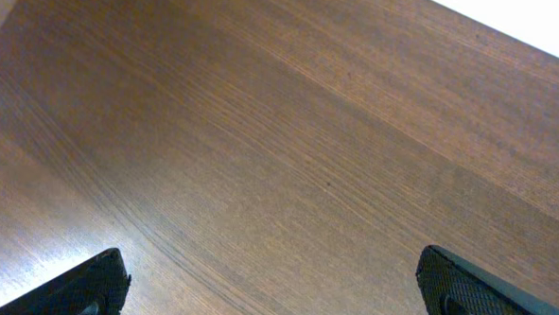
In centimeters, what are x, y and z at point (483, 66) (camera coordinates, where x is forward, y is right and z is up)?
(33.4, 22.3, 9.9)

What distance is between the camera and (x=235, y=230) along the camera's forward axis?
0.35 m

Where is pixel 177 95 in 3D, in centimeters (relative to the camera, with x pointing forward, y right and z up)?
(38.7, -13.0, 7.9)

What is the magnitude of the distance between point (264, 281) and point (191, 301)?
9.0 cm

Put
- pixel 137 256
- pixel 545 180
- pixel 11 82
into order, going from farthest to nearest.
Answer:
pixel 11 82 > pixel 137 256 > pixel 545 180

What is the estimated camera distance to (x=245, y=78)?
0.38m

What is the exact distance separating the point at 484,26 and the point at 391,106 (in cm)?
13.6

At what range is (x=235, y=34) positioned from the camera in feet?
1.26

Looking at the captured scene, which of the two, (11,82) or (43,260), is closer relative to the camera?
(43,260)

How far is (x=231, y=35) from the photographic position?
38.5 centimetres

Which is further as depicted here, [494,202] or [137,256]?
[137,256]

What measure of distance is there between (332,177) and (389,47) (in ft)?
0.54

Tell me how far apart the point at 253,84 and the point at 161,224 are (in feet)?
0.67

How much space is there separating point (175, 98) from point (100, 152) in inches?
4.79

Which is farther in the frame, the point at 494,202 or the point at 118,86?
the point at 118,86

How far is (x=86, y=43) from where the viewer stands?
418 mm

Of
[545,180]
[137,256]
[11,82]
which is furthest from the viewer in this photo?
[11,82]

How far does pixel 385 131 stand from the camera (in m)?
0.34

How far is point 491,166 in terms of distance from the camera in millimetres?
321

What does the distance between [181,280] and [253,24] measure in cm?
32.3

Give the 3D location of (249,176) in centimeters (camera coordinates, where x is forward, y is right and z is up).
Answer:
(36.0, -3.6, -2.2)

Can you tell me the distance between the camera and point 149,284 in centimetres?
36.4

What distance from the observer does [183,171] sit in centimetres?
37.4
